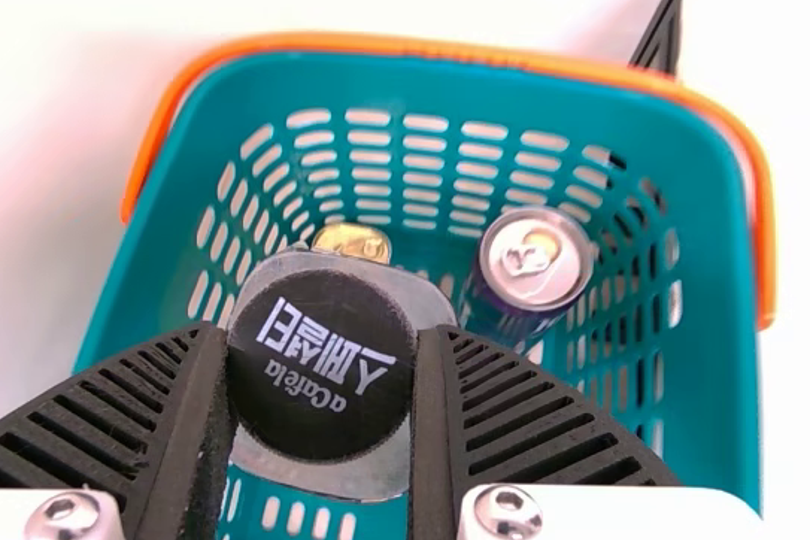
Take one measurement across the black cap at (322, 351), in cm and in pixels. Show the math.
Actual size ≈ 3.8 cm
Edge pixels: (322, 270), (322, 460)
Size in pixels = 460 − 270 = 190 px
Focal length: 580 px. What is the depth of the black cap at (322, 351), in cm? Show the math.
Depth = focal length × actual size ÷ size in pixels = 580 × 3.8 ÷ 190 = 11.6 cm
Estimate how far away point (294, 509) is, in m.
0.404
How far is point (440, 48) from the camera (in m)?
0.304
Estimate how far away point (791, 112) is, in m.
0.321
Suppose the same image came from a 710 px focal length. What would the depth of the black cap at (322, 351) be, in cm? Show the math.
Depth = focal length × actual size ÷ size in pixels = 710 × 3.8 ÷ 190 = 14.2 cm
